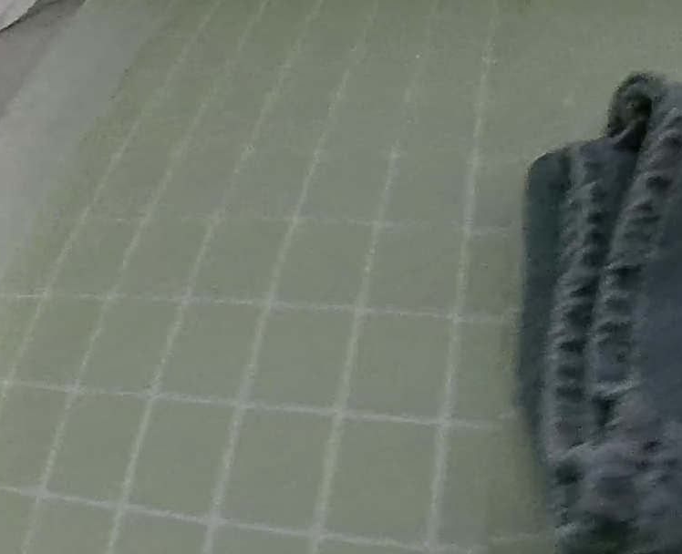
Seen from the camera, the point at (x=25, y=455) lies at a depth of 25.0 cm.
The point at (x=261, y=434) sits 24.2 cm from the camera.
In camera coordinates, the point at (x=534, y=248) has a depth of 27.3 cm.
